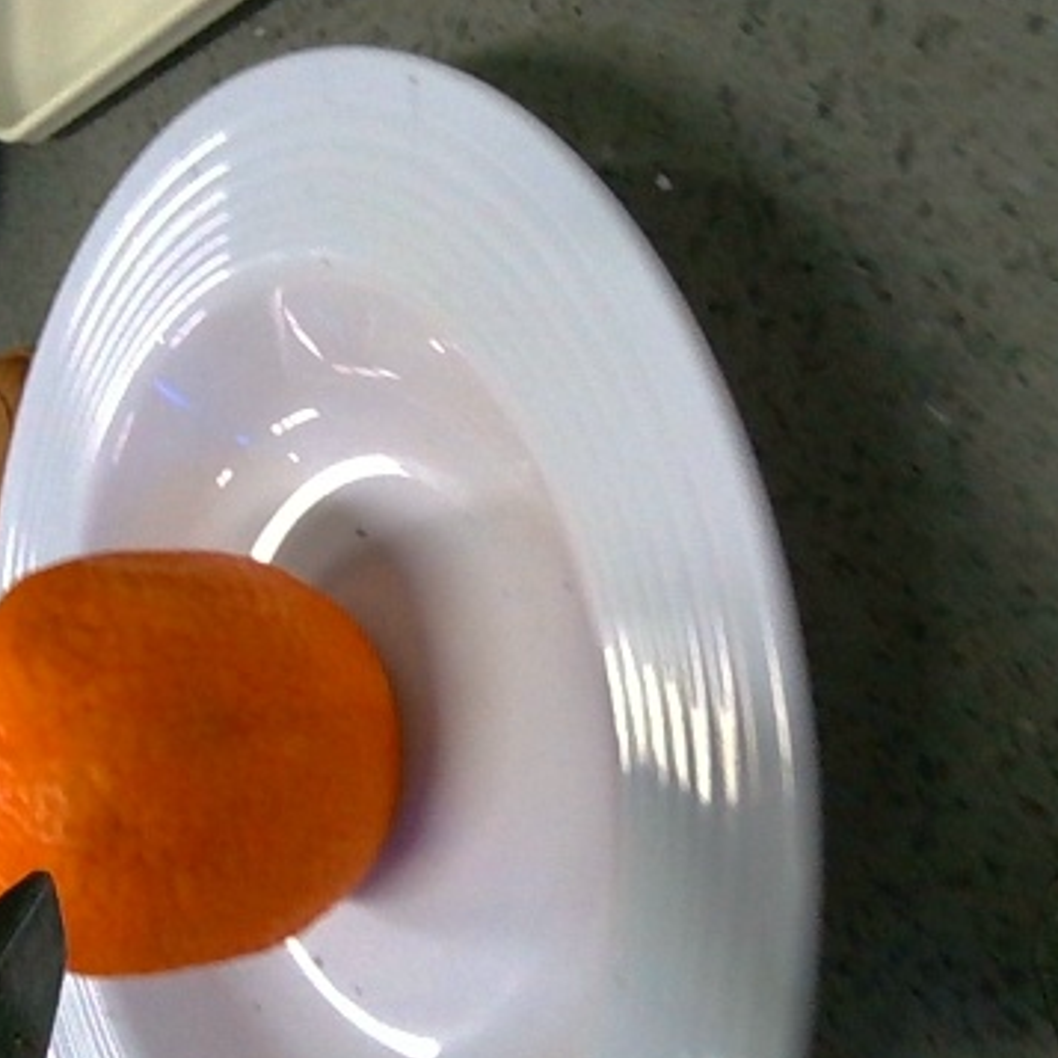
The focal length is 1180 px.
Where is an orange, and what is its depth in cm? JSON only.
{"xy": [176, 760], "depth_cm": 16.7}
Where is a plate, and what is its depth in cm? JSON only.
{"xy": [665, 570], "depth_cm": 12.6}
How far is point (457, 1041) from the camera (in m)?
0.192
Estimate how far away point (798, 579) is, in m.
0.149
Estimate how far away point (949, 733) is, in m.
0.134
